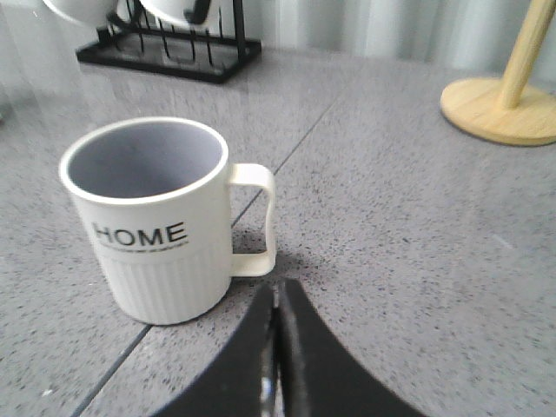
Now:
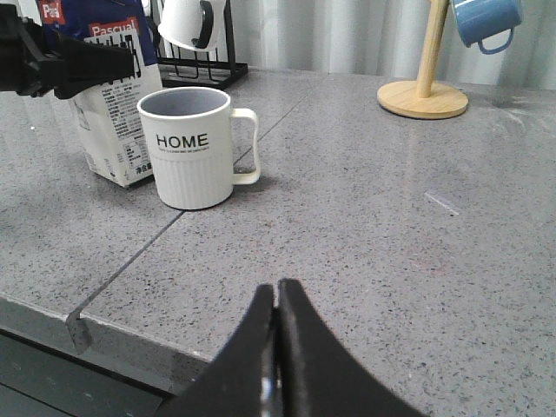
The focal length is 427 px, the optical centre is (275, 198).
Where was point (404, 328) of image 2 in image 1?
out of view
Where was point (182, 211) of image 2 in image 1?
[146, 326]
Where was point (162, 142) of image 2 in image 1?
[103, 234]
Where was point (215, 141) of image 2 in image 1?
[198, 229]
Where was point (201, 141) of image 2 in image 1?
[172, 234]
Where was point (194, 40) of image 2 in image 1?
[187, 13]
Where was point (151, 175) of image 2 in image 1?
hidden
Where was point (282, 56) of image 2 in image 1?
[307, 32]
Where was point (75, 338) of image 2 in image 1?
out of view
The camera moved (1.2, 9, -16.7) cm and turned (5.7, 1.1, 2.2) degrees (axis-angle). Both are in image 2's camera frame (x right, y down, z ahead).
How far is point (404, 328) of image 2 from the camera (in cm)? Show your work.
In image 1: out of view, so can't triangulate
Depth ≈ 28.5 cm
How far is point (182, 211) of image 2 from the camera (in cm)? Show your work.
In image 1: (146, 326)
Lens distortion: small
With the camera's turn undone = (146, 326) rotated by (-5.7, -1.1, -2.2) degrees = (138, 380)
Shift in y = 380 − 211 = 169 px
Pixels from centre = 380 − 198 = 182 px
Depth = (focal length × move down − pixels from centre × move ahead) ÷ shift = (427 × 9 − 182 × (-16.7)) ÷ 169 = (3843 − (-3039.4)) ÷ 169 = 6882.4 ÷ 169 = 40.7 cm
